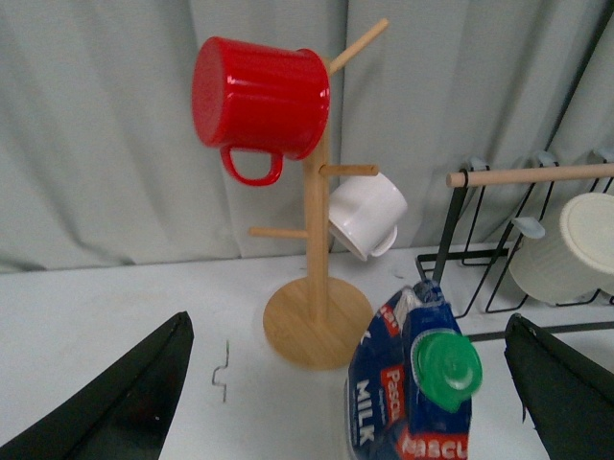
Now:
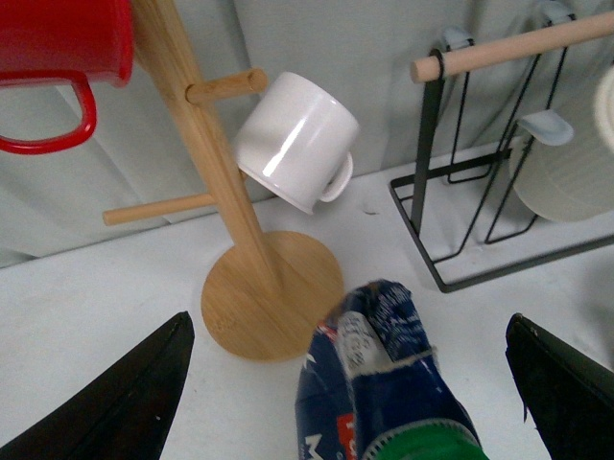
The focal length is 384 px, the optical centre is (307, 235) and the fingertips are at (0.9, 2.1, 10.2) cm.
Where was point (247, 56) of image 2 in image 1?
[342, 150]
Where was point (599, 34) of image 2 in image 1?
[577, 176]
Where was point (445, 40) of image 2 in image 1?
[470, 164]
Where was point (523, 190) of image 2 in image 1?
[514, 270]
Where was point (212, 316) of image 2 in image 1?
[271, 328]
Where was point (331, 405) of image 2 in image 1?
[378, 364]
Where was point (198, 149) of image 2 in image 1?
[313, 202]
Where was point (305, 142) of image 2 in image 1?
[372, 210]
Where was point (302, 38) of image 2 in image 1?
[378, 146]
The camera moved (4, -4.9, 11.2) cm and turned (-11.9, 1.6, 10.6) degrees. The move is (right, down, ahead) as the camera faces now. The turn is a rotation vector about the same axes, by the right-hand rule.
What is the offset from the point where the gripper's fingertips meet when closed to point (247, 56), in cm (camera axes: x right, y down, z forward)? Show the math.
In image 1: (342, 150)
Lens distortion: small
Corrected for the turn = (342, 150) rotated by (11.9, -1.6, -10.6) degrees = (308, 57)
Shift in x = 308 − 247 = 61 px
Pixels from centre = 308 − 307 = 1 px
Depth = (focal length × move right − pixels from centre × move ahead) / shift = (384 × 4 − 1 × 11.2) / 61 = (1536 − 11.2) / 61 = 1524.8 / 61 = 25.0 cm
Right of the camera ≈ -3.9 cm
Down from the camera ≈ -11.9 cm
From the fingertips = (right, down, depth) − fingertips = (-3.9, -11.9, 25.0) − (0.9, 2.1, 10.2) = (-4.8, -14.0, 14.8) cm
Would closing now pinch that exact spot? no
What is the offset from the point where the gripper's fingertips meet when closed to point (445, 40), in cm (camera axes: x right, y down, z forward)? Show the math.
In image 1: (470, 164)
Lens distortion: small
Corrected for the turn = (470, 164) rotated by (11.9, -1.6, -10.6) degrees = (444, 48)
Shift in y = 48 − 40 = 8 px, too small to triangulate
Depth by eye ≈ 27.6 cm
Right of the camera ≈ 10.1 cm
Down from the camera ≈ -14.2 cm
From the fingertips = (right, down, depth) − fingertips = (10.1, -14.2, 27.6) − (0.9, 2.1, 10.2) = (9.2, -16.3, 17.4) cm
Would closing now pinch that exact spot? no
